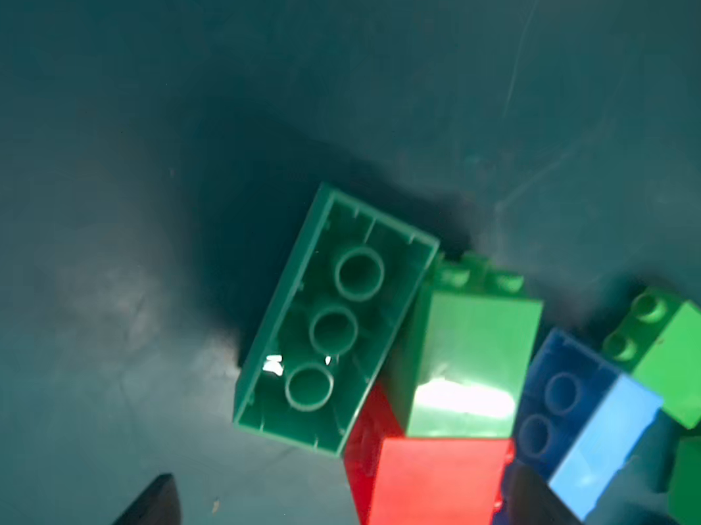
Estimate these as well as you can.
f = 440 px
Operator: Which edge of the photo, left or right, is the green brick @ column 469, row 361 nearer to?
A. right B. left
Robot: A.
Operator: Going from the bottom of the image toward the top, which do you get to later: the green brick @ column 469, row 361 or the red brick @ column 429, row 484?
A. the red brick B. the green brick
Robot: B.
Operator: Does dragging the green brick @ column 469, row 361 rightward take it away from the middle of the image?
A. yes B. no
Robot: A.
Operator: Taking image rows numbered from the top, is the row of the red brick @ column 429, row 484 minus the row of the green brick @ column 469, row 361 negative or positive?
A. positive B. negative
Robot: A.
